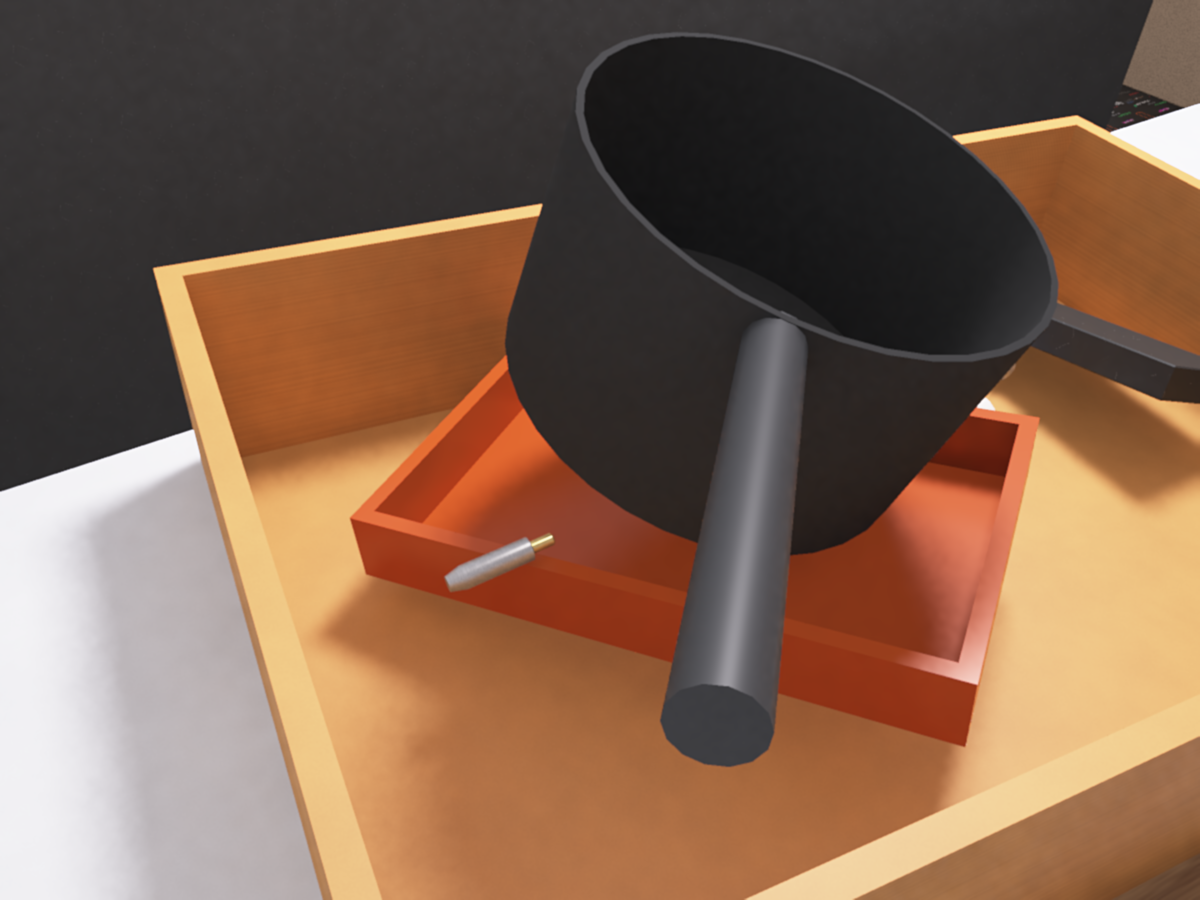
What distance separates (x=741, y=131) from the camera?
1.638 ft

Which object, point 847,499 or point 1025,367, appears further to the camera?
point 1025,367

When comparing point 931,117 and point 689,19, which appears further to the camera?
point 931,117

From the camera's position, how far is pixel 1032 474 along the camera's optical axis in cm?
61.0

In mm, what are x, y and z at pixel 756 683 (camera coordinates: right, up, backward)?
(30, -44, -201)

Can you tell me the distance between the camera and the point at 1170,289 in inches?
26.71

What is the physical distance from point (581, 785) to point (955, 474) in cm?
23.6

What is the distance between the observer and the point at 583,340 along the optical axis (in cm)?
39.0

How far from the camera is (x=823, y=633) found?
0.400 metres

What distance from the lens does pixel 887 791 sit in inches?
17.47

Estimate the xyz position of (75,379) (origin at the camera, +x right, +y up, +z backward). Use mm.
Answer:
(-392, 53, -792)

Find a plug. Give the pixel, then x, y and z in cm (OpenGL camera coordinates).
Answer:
[496,562], at (-4.2, -4.6, -43.5)

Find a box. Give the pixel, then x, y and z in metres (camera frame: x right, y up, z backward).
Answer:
(1122,356), at (0.293, 0.052, -0.593)

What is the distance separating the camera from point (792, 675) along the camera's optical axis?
1.356ft

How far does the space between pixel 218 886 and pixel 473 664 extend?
0.451 ft

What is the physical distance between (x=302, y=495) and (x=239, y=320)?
0.319 feet

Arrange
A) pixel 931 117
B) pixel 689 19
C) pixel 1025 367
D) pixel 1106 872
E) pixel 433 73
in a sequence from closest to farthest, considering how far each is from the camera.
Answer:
pixel 1106 872 → pixel 1025 367 → pixel 433 73 → pixel 689 19 → pixel 931 117

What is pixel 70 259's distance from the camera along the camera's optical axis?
740 millimetres

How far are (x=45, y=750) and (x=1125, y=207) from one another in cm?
69.0
